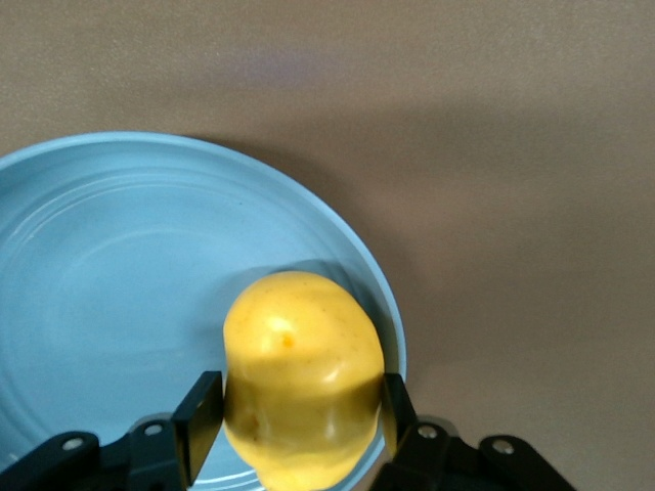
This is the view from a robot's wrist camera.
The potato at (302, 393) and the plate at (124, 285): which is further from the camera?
The plate.
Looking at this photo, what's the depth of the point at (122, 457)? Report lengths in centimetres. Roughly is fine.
11 cm.
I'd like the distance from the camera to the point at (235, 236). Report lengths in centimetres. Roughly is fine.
17 cm.
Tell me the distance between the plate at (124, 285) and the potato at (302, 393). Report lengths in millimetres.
93 mm.
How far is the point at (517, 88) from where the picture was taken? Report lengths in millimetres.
157 mm.
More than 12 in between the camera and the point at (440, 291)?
No.
